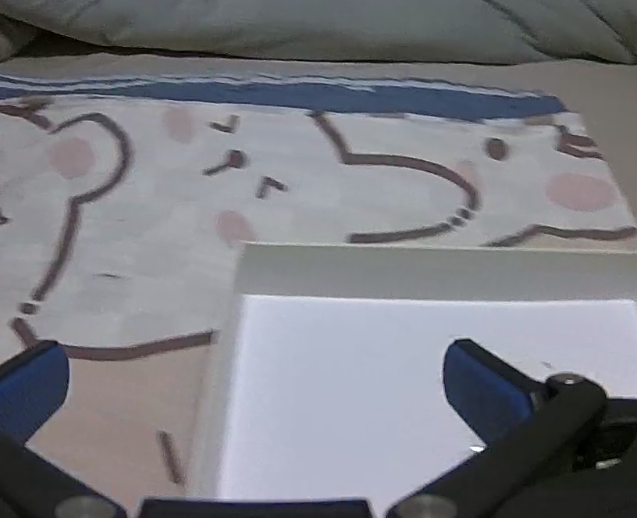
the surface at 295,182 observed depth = 494 mm
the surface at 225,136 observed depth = 512 mm
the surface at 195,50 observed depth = 675 mm
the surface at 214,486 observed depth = 305 mm
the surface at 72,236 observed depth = 443 mm
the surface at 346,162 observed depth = 509 mm
